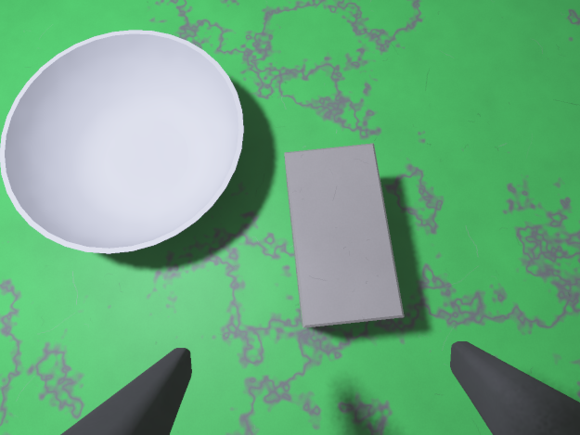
I'd like the distance from the camera to the bowl at <122, 141>. 27.7 centimetres
If I'm looking through this camera, how far away is the block at <341, 236>? 20.3 centimetres
Tell me the distance from the camera to the surface at <83, 341>. 24.5 centimetres
